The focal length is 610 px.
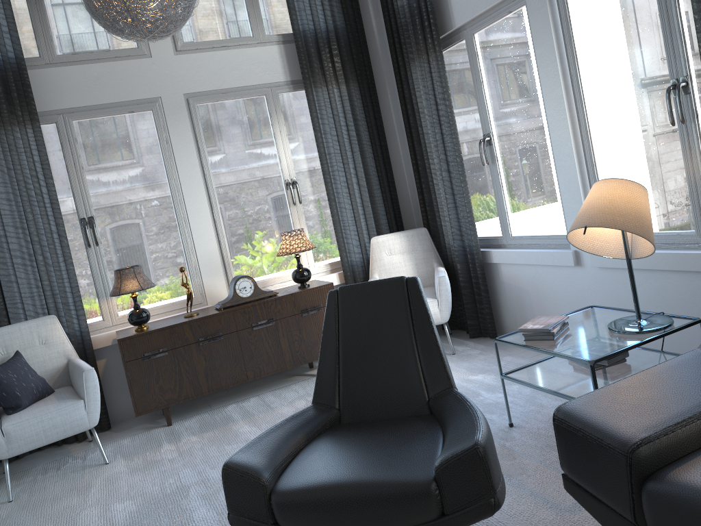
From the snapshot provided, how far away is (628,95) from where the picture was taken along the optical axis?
292cm

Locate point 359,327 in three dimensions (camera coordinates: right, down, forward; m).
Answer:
(0.04, 0.34, 2.32)

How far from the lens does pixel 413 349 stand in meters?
2.22

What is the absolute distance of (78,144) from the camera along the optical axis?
13.0 ft

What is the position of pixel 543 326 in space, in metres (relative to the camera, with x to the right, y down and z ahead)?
(0.81, 0.37, 2.56)

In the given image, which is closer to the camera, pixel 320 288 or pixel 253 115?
pixel 320 288

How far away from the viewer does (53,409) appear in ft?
10.5

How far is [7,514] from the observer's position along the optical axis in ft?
9.52

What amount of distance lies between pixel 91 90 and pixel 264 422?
2425 millimetres

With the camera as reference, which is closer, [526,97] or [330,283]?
[526,97]

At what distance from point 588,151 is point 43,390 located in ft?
10.7

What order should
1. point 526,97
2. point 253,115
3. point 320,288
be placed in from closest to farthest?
point 526,97
point 320,288
point 253,115

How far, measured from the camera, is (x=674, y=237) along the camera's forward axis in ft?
9.27

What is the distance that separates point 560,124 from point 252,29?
2.34 m

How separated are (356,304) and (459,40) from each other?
2.37 m

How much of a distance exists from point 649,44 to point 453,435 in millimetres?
2054

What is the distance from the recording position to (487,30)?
376 centimetres

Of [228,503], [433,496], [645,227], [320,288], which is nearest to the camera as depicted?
[433,496]

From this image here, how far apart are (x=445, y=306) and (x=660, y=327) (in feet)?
5.72

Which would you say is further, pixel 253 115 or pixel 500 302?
pixel 253 115

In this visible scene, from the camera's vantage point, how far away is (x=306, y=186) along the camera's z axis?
458 centimetres

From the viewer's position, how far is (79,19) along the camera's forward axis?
400cm

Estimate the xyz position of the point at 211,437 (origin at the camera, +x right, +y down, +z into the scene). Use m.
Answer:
(-0.78, 1.11, 3.38)
